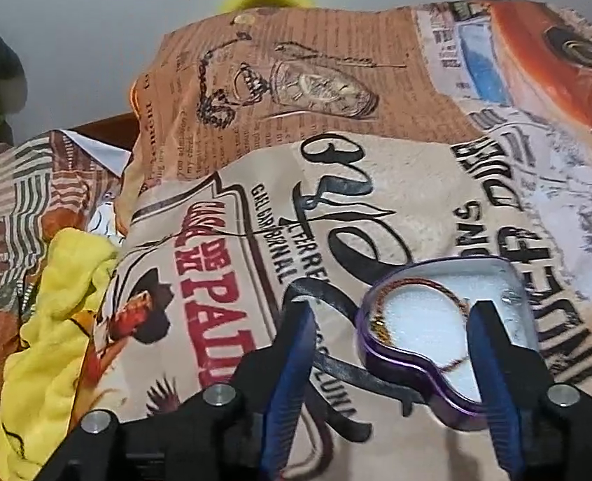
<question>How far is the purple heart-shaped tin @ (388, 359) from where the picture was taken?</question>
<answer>21.3 cm.</answer>
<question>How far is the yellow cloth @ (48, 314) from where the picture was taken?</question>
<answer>37.7 cm.</answer>
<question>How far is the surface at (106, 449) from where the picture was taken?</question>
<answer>6.9 cm.</answer>
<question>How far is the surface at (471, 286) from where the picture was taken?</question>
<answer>24.0 cm.</answer>
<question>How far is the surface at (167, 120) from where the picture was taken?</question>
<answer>48.6 cm.</answer>
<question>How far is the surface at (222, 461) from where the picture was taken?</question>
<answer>7.0 cm.</answer>
